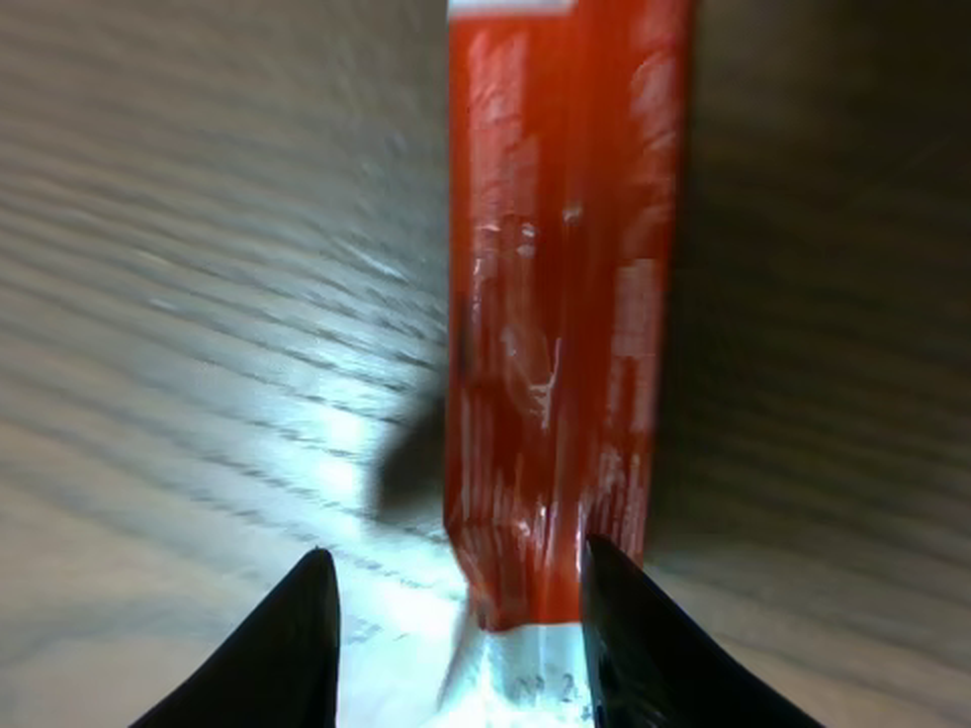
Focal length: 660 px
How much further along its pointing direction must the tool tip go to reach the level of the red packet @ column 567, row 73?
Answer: ~1.7 centimeters.
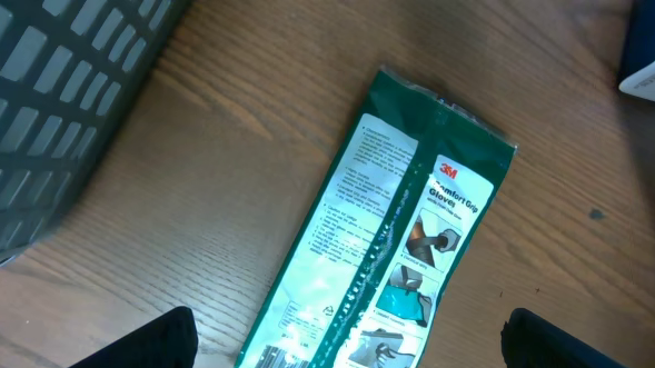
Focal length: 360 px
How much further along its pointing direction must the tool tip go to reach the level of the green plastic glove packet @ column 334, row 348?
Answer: ~13.1 centimeters.
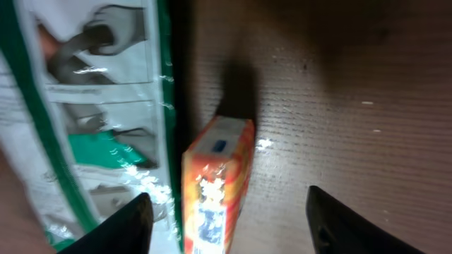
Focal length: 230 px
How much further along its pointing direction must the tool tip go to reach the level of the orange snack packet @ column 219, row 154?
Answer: ~1.9 centimeters.
